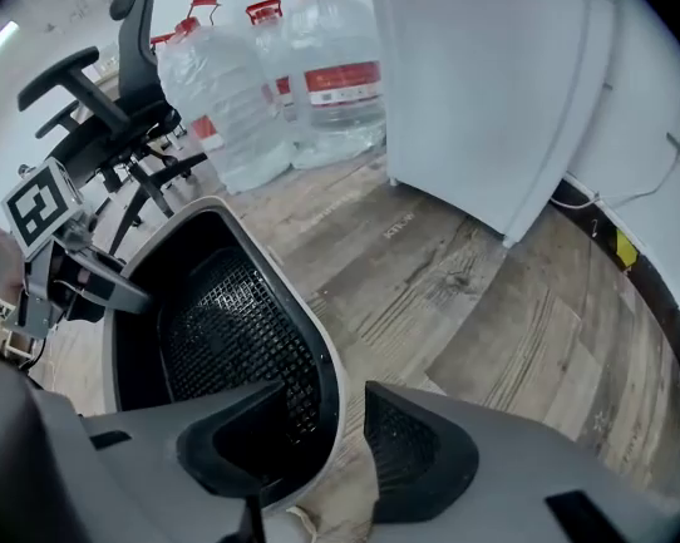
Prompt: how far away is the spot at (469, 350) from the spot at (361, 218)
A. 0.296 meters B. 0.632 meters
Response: A

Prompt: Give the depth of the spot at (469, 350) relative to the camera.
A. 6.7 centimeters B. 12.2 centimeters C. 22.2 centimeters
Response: C

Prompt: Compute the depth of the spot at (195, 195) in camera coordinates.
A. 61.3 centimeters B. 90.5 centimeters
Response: A

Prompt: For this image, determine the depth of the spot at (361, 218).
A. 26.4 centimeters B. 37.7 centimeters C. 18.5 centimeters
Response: B

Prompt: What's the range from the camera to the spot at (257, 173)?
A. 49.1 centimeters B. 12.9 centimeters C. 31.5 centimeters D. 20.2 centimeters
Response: A

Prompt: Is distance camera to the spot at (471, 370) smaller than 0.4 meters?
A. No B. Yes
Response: B

